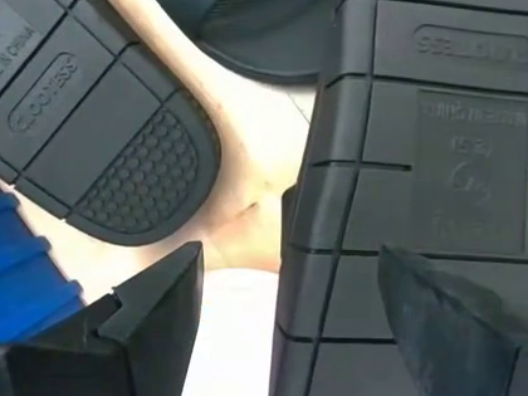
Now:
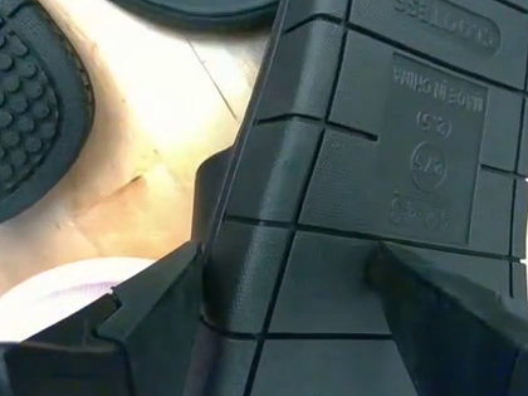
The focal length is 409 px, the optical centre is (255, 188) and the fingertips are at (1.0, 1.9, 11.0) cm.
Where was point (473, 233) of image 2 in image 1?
out of view
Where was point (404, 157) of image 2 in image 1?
[442, 180]
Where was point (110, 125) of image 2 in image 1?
[232, 165]
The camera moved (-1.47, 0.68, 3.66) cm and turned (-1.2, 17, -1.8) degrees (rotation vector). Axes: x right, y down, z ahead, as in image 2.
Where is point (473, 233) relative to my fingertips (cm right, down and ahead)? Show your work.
Match in image 1: out of view, so can't triangulate
Depth ≈ 11.8 cm
Right of the camera = (x - centre x) × depth / focal length = (473 - 255) × 11.8 / 409 = 6.3 cm
Down from the camera = (y - centre y) × depth / focal length = (233 - 188) × 11.8 / 409 = 1.3 cm
From the fingertips = (right, down, depth) - fingertips = (6.3, 1.3, 11.8) - (1.0, 1.9, 11.0) = (5.3, -0.6, 0.8) cm
If I closed now, would that point be between the fingertips? no
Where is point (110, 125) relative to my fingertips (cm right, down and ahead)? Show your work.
Match in image 1: (232, 165)
Lens distortion: small
Corrected for the turn = (232, 165) rotated by (1.2, -17, 1.8) degrees = (105, 152)
Disparity in y = 152 - 125 = 27 px
Pixels from centre = 152 - 188 = -36 px
Depth = (focal length × move down - pixels from centre × move ahead) / disparity = (409 × 0.68 - (-36) × 3.66) / 27 = (278.12 - (-131.76)) / 27 = 409.88 / 27 = 15.2 cm
Right of the camera = (x - centre x) × depth / focal length = (110 - 255) × 15.2 / 409 = -5.4 cm
Down from the camera = (y - centre y) × depth / focal length = (125 - 188) × 15.2 / 409 = -2.3 cm
From the fingertips = (right, down, depth) - fingertips = (-5.4, -2.3, 15.2) - (1.0, 1.9, 11.0) = (-6.4, -4.2, 4.2) cm
If I closed now, would that point be between the fingertips? no
